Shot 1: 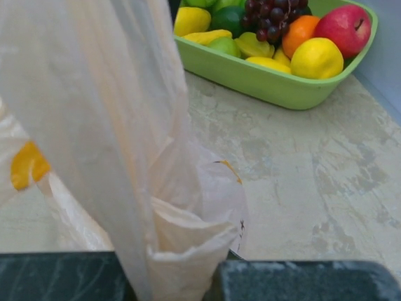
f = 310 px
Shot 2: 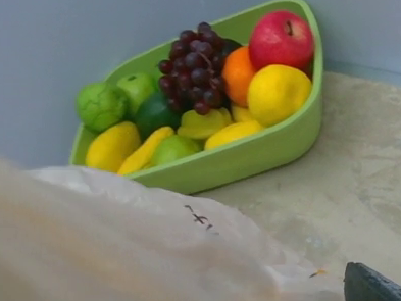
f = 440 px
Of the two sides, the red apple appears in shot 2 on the right.
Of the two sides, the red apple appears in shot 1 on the right.
